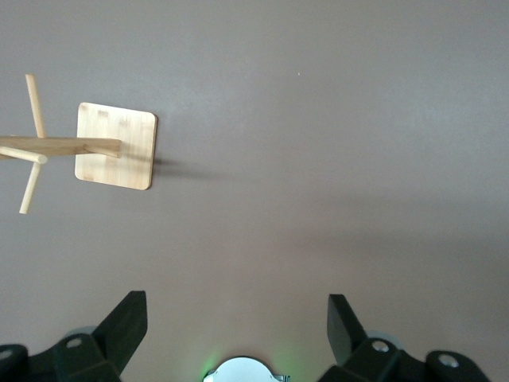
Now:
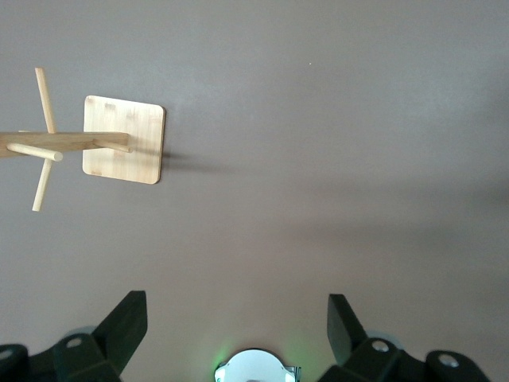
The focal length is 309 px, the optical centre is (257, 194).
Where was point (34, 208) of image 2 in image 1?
[21, 211]
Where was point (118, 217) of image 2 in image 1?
[108, 222]
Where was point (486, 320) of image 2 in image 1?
[474, 330]
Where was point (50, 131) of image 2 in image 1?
[40, 136]
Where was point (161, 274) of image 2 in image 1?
[151, 280]
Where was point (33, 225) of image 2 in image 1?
[25, 229]
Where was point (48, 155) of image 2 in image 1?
[33, 158]
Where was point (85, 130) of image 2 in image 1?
[78, 136]
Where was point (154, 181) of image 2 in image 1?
[145, 187]
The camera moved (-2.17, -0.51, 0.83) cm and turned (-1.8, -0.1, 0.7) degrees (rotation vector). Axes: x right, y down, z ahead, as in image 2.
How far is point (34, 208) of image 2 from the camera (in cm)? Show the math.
Same point in image 1: (21, 211)
Lens distortion: small
Corrected for the turn = (21, 211) rotated by (1.8, 0.1, -0.7) degrees = (22, 204)
Shift in x = 22 - 34 = -12 px
Pixels from centre = 22 - 257 = -235 px
Depth = (focal length * move right - pixels from centre * move ahead) / shift = (309 * (-2.17) - (-235) * 0.83) / (-12) = (-670.53 - (-195.05)) / (-12) = -475.48 / (-12) = 39.6 cm
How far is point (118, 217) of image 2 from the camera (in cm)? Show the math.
Same point in image 1: (108, 222)
Lens distortion: small
Corrected for the turn = (108, 222) rotated by (1.8, 0.1, -0.7) degrees = (109, 214)
Shift in x = 109 - 118 = -9 px, too small to triangulate
Depth: about 66.3 cm
